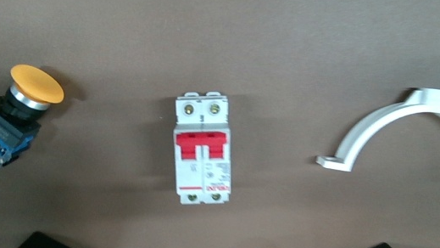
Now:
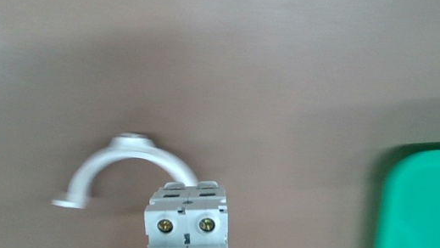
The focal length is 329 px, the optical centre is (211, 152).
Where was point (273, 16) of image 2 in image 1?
out of view
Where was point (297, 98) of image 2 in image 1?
out of view
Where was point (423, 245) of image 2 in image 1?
out of view
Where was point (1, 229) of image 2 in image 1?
[227, 197]
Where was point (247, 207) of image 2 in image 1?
out of view
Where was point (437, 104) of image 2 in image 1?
out of view
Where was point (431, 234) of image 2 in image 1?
out of view
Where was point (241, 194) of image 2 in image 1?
out of view
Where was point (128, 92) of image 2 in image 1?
[437, 38]
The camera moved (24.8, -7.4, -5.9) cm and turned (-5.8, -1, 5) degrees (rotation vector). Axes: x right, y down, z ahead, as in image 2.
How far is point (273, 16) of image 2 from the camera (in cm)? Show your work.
Same point in image 1: out of view, so can't triangulate
Depth ≈ 27.9 cm
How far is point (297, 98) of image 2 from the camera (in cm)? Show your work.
Same point in image 1: out of view, so can't triangulate
Depth ≈ 30.5 cm
